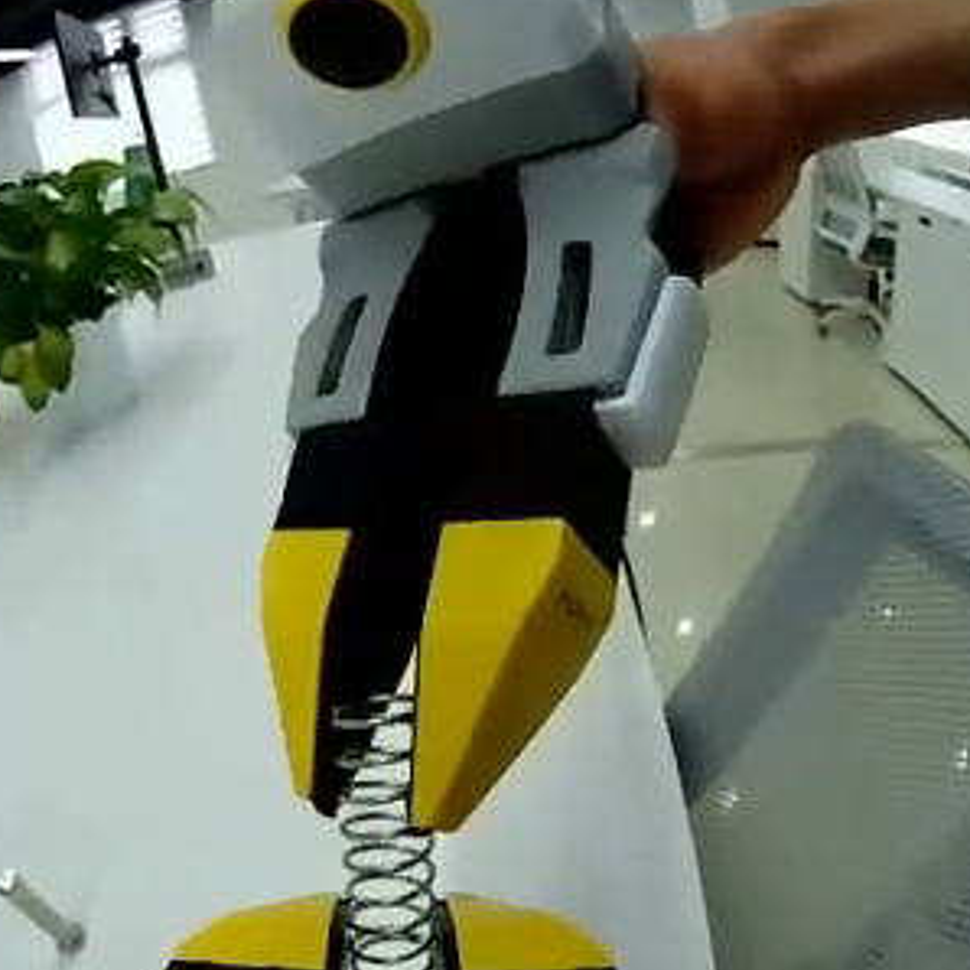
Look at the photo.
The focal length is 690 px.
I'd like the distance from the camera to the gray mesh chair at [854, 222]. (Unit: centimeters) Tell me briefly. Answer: About 220.7 cm.
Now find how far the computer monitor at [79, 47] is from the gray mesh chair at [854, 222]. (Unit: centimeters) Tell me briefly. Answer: 301.5 cm or so.
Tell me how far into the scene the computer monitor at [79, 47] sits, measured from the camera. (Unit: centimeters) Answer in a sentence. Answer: It's about 136.7 cm away.
